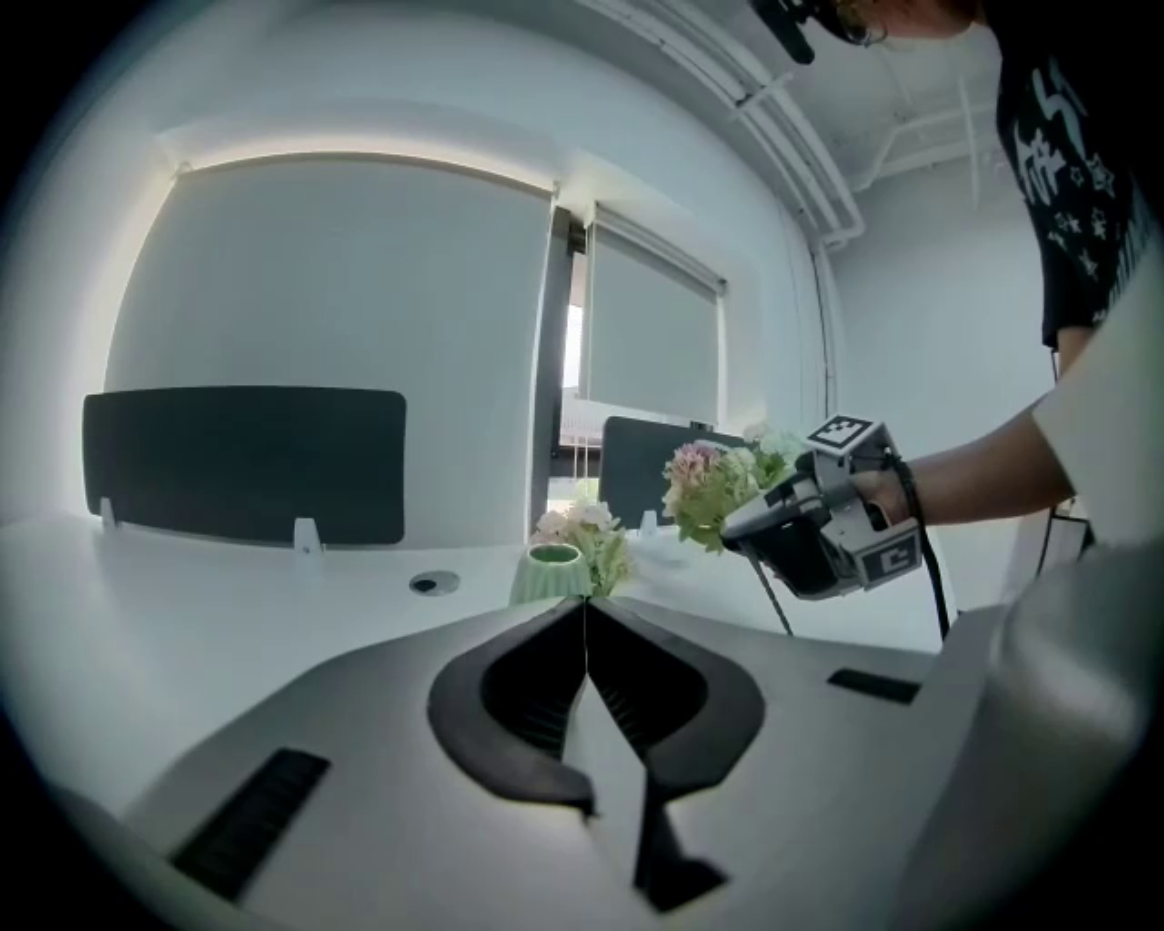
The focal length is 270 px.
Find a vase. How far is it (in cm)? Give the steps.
Location: (551, 570)
Endpoints: (516, 575), (588, 567)
Apparent size = sqrt((588 - 516)^2 + (575 - 567)^2) = 72 px
Physical size: about 4.0 cm
Depth = focal length * physical size / apparent size = 270 * 4.0 / 72 = 15.0 cm
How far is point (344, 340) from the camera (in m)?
0.436
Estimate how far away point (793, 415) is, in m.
1.124
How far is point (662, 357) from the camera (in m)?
0.901
